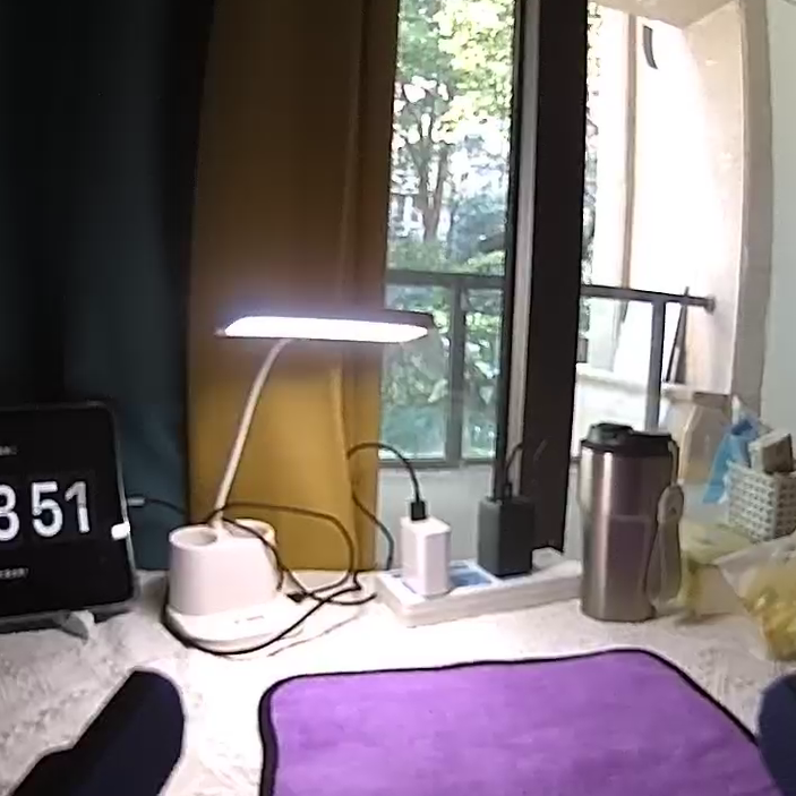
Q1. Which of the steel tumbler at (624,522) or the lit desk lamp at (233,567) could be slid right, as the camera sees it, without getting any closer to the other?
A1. the steel tumbler

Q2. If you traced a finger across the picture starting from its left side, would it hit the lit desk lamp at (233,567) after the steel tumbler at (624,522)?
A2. no

